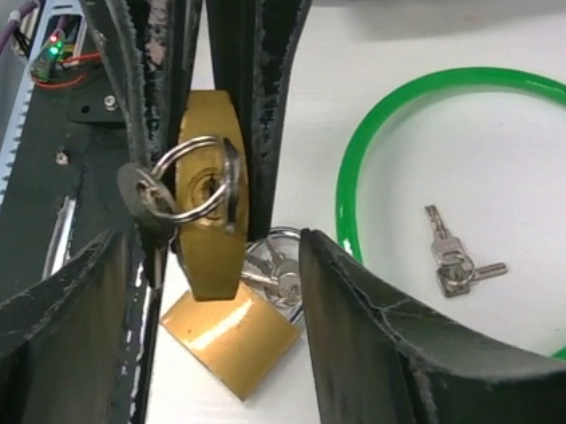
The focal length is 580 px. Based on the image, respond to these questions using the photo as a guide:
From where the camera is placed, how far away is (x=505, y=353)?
0.08 m

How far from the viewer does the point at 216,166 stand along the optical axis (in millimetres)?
97

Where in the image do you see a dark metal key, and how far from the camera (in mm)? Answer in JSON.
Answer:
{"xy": [134, 194], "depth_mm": 97}

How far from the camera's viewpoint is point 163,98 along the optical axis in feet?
0.31

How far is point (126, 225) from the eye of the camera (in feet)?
1.22

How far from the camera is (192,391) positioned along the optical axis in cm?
33.3

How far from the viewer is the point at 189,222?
0.09m

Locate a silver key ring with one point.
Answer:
(197, 189)

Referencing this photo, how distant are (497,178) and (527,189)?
0.02m

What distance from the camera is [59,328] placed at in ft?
0.27

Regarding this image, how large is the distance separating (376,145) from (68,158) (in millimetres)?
213

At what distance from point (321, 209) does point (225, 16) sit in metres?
0.28

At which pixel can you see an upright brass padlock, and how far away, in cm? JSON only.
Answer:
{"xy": [210, 256], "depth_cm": 9.7}

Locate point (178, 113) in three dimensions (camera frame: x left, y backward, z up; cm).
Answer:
(1.8, -9.8, 1.7)

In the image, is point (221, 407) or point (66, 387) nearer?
point (66, 387)

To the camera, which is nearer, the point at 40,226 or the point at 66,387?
the point at 66,387

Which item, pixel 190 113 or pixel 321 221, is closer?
pixel 190 113

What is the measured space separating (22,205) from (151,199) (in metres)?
0.33

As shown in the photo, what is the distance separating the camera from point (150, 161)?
0.10 meters

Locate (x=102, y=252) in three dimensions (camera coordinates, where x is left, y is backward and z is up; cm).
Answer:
(3.8, -12.0, -0.9)
